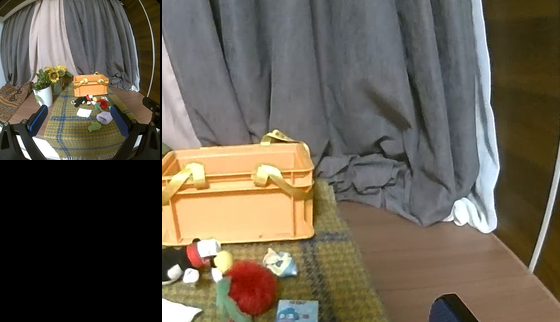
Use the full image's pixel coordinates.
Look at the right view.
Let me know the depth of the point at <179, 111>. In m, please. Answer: About 0.761 metres.
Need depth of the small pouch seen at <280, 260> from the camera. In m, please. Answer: The depth is 0.499 metres.
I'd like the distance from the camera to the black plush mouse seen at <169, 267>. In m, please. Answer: The black plush mouse seen at <169, 267> sits about 0.436 metres away.
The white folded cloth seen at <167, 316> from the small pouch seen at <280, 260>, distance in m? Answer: My estimate is 0.190 metres.
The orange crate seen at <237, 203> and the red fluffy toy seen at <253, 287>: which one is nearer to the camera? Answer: The red fluffy toy is nearer.
